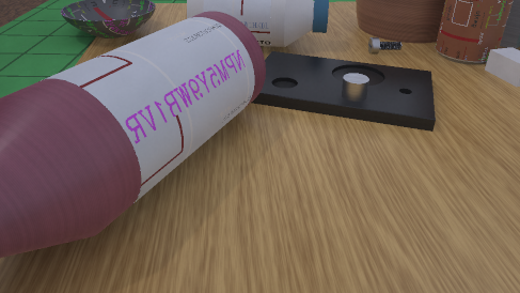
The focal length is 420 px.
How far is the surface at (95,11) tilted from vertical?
45 deg
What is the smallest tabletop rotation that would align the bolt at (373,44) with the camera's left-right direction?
1 deg
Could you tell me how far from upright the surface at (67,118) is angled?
57 deg
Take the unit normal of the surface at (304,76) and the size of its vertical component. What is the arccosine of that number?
0 deg
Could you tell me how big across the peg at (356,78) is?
1.8cm
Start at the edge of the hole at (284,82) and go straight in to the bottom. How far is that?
0.3cm
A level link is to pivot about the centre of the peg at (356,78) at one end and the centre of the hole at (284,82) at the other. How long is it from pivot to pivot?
5.2cm
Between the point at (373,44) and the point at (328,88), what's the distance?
10.2cm
